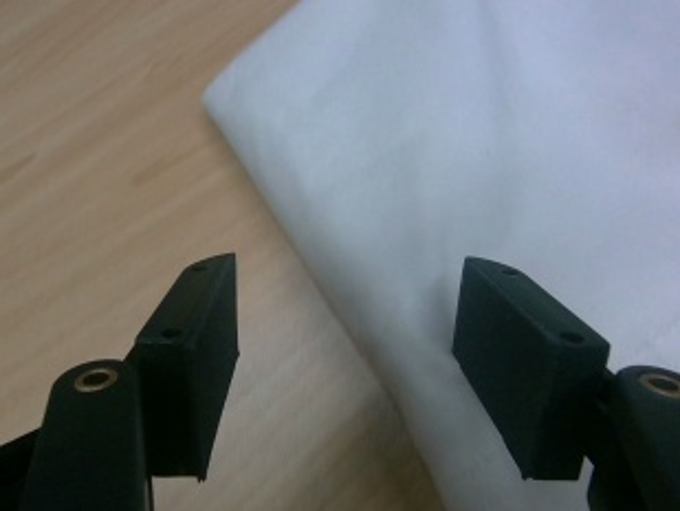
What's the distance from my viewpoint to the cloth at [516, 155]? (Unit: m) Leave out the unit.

0.155

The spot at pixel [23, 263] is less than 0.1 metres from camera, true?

No.

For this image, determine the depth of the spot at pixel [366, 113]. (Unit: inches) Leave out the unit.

6.6

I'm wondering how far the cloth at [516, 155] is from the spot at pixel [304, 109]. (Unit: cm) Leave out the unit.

7.4

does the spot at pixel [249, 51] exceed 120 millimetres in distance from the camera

Yes.

